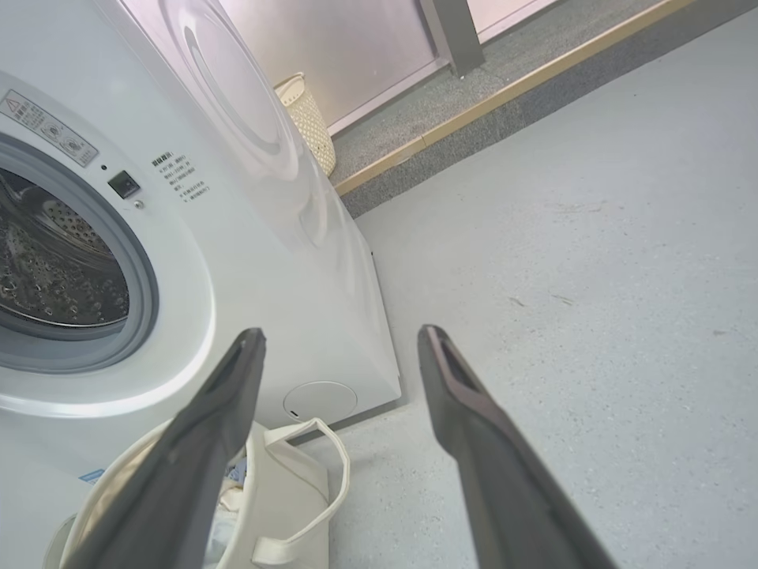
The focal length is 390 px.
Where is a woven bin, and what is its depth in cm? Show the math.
Pixel: (310, 118)
Endpoints: (287, 78), (333, 170)
Size in the image = sqrt((333 - 287)**2 + (170 - 78)**2) = 103 px
True size ~ 24.4 cm
Distance = focal length * true size / size in the image = 390 * 24.4 / 103 = 92.4 cm
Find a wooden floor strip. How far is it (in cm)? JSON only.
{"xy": [509, 88], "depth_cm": 88.8}
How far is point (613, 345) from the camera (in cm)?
50.0
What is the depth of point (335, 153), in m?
1.146
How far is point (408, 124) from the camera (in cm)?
102.6
